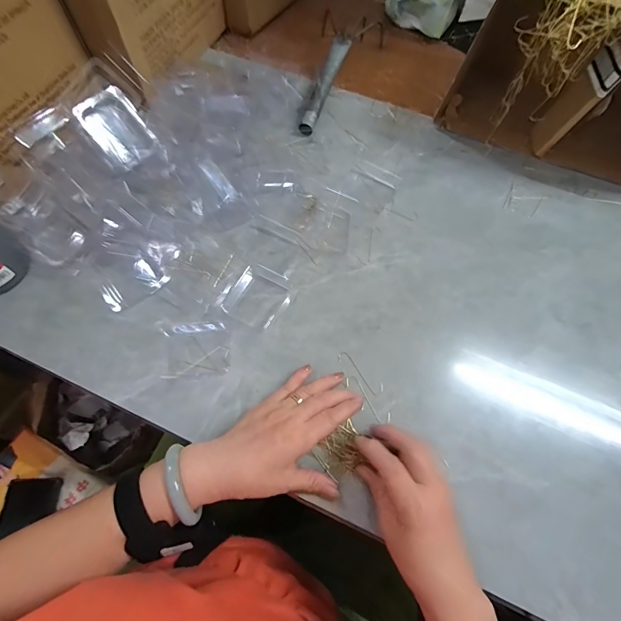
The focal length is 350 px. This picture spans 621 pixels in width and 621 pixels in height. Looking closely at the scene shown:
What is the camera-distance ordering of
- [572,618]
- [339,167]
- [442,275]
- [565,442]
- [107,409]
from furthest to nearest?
[107,409], [339,167], [442,275], [565,442], [572,618]

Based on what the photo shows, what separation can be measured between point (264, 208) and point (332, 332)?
20.3 centimetres

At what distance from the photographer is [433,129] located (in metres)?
0.575

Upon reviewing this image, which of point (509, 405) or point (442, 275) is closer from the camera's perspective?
point (509, 405)

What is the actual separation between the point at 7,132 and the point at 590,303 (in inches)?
30.49

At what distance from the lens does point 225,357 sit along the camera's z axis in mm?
396

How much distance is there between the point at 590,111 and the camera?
1.601 ft

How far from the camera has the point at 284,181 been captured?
50.3 cm

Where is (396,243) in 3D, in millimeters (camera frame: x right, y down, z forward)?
(117, -92, 477)

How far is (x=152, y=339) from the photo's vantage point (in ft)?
1.313

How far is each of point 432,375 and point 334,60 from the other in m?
0.527

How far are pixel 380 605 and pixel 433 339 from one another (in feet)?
1.123

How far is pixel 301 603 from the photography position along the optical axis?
366 mm

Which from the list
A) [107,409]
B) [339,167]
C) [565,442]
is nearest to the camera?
[565,442]

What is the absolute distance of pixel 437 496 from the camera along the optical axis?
0.294 m

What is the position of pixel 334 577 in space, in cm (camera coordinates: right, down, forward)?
(3.2, 35.0, 46.1)

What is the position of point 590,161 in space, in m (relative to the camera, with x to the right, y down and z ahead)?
(0.444, -0.236, 0.558)

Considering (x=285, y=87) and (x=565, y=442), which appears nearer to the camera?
(x=565, y=442)

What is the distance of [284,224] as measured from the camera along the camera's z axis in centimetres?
47.9

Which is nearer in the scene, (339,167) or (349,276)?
(349,276)

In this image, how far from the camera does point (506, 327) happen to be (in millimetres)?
433

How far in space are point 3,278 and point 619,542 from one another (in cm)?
71.3

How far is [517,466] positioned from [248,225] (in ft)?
1.384
